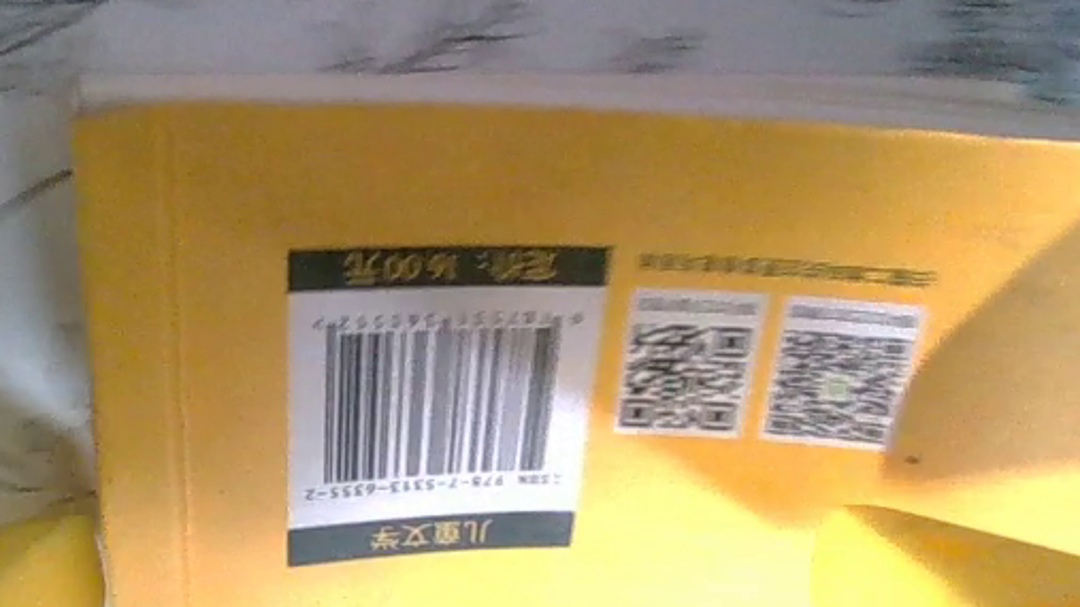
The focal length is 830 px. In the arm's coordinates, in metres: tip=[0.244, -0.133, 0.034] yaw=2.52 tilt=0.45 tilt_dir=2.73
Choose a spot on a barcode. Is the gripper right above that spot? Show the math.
Barcode: at (431, 403)
Going straight down, the gripper lands at: (436, 517)
Gap right in the picture ~ 0.000 m
Gap up in the picture ~ 0.015 m
Picture right, in the arm's axes = (cos(yaw), sin(yaw)) = (cos(2.52), sin(2.52)) = (-0.813, 0.582)
Picture up, in the arm's axes = (-sin(yaw), cos(yaw)) = (-0.582, -0.813)
Move = gap right * picture right + gap up * picture up = 0.000 * (-0.813, 0.582) + 0.015 * (-0.582, -0.813) = (-0.009, -0.012) m
Goal = tip + move = (0.244, -0.133) + (-0.009, -0.012) = (0.235, -0.145) m
Length of the move = sqrt((-0.009)**2 + (-0.012)**2) = 0.015 m
Lined up (within 0.02 m)? 0.015 < 0.02, so yes
